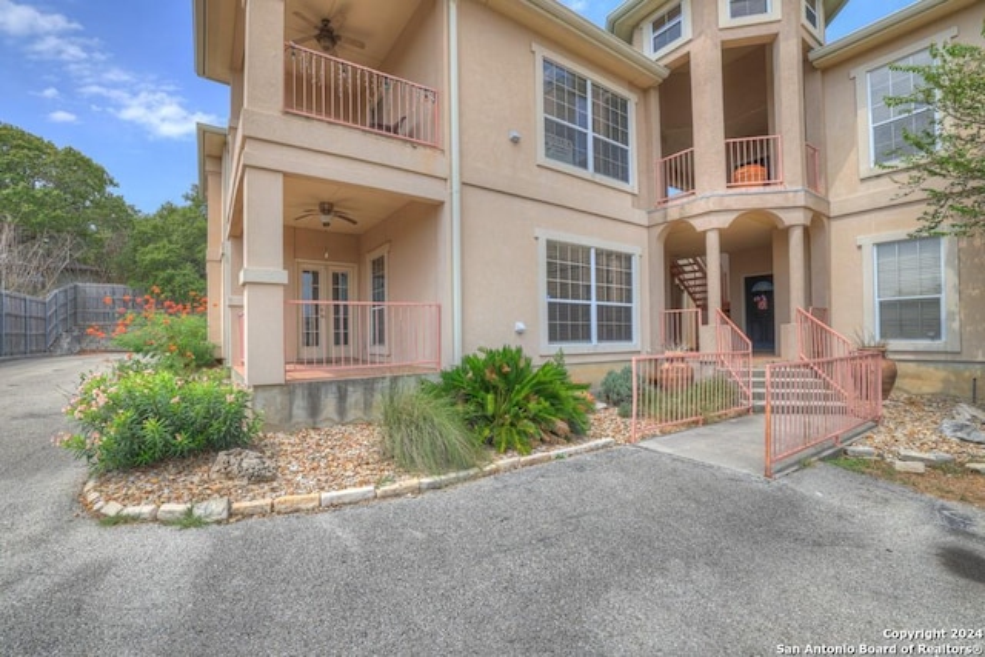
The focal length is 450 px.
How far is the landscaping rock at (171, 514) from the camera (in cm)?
357.2
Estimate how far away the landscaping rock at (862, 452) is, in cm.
548.0
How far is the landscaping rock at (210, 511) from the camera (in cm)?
361.5
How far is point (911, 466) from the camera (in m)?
5.04
